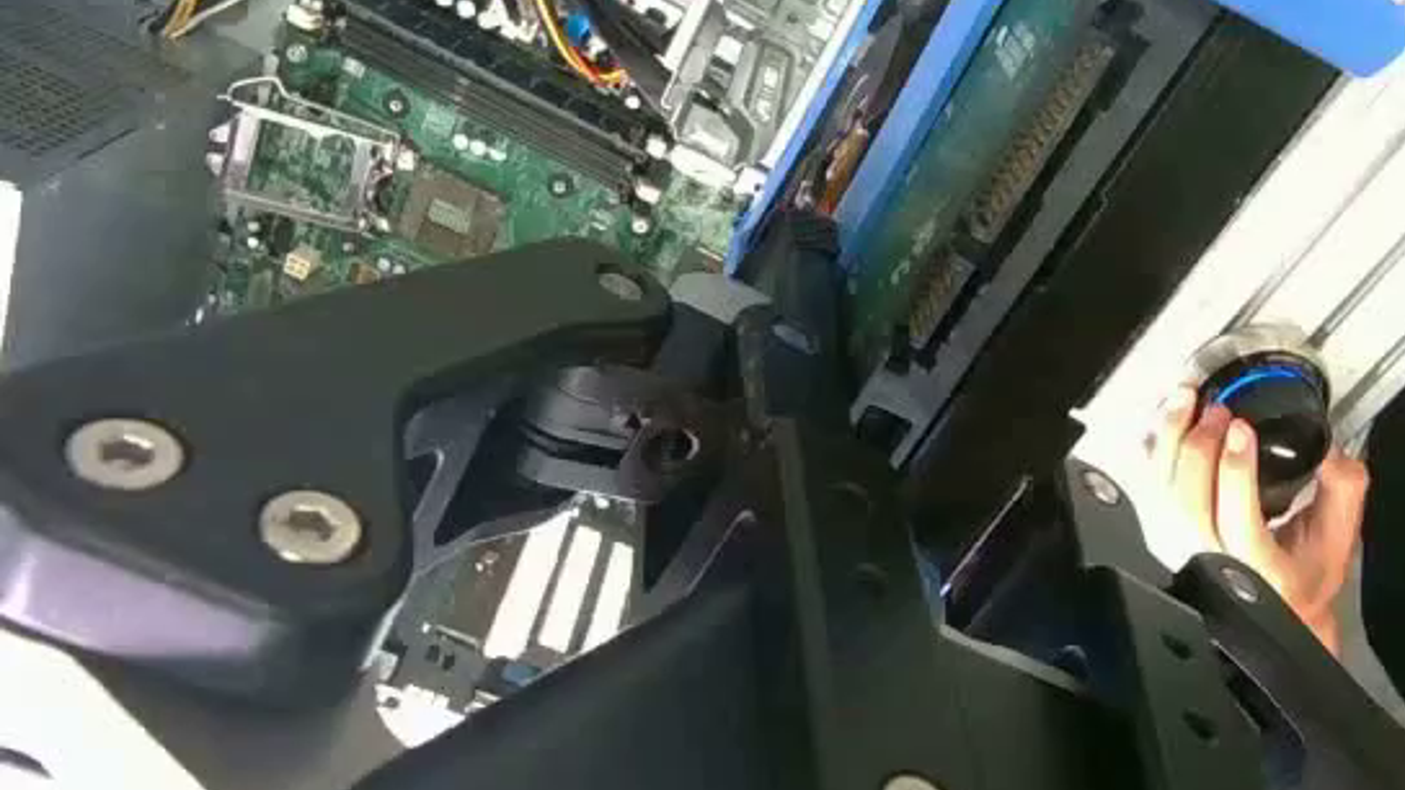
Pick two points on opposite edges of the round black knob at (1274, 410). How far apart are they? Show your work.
Real size ≈ 6.4 cm
Endpoints: (1244, 357), (1312, 476)
Size in the image = √((1312 - 1244)² + (476 - 357)²) = 137 px
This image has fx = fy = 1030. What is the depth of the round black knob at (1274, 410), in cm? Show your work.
Depth = focal length × real size / size in the image = 1030 × 6.4 / 137 = 48.1 cm
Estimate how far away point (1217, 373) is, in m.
0.50
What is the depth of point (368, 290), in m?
0.09
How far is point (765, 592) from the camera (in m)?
0.08
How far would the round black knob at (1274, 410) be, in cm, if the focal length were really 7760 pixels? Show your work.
Depth = focal length × real size / size in the image = 7760 × 6.4 / 137 = 362.5 cm
